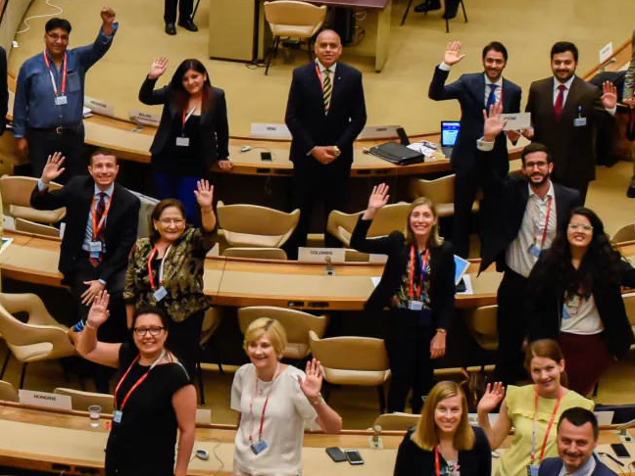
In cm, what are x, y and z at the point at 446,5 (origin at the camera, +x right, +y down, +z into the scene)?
(107, -194, 1603)

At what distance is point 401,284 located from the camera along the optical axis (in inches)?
362

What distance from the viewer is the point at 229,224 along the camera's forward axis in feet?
35.7

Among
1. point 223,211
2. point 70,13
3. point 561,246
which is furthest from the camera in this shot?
point 70,13

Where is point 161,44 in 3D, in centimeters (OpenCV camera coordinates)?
(-126, -157, 1539)

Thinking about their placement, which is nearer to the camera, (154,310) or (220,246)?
(154,310)

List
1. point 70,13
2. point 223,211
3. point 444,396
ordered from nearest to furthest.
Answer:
point 444,396 → point 223,211 → point 70,13

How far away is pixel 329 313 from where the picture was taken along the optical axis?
10084 mm

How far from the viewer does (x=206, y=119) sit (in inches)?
405

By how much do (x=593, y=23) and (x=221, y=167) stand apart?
5.69 metres

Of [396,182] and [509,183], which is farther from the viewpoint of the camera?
[396,182]

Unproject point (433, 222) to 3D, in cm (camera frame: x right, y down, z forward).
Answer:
(54, -7, 906)

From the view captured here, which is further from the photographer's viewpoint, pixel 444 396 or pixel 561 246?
pixel 561 246

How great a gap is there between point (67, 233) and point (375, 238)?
2213mm

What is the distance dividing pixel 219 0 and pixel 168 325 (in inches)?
252

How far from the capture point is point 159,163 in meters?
10.5

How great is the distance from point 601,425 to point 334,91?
9.57 ft

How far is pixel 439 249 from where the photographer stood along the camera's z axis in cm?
917

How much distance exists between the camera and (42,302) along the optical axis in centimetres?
998

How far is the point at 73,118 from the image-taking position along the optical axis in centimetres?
1111

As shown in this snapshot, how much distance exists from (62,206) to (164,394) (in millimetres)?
3758

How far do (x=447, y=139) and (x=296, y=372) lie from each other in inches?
173

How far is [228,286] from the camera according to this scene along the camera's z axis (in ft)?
32.5
